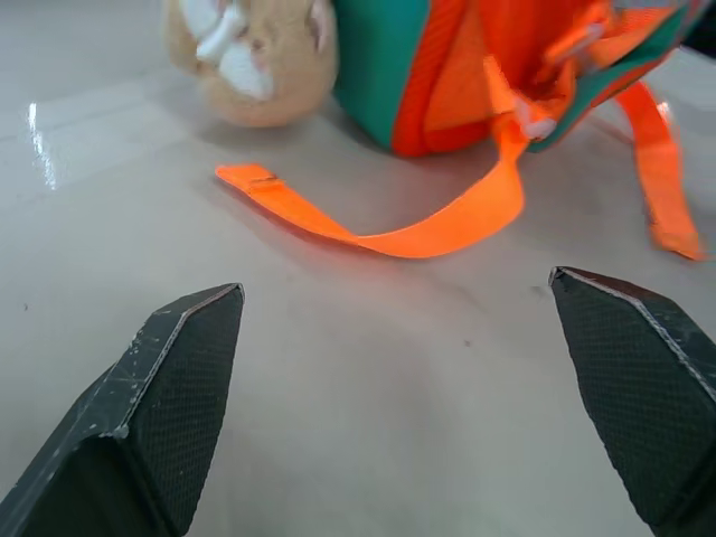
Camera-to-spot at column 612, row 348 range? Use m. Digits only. 0.078
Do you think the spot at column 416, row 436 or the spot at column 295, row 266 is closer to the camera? spot at column 416, row 436
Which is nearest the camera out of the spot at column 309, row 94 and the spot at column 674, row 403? spot at column 674, row 403
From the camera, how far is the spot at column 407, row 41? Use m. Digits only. 0.186
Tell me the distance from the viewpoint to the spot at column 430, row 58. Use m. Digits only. 0.188
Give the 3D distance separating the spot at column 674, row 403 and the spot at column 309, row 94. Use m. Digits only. 0.187
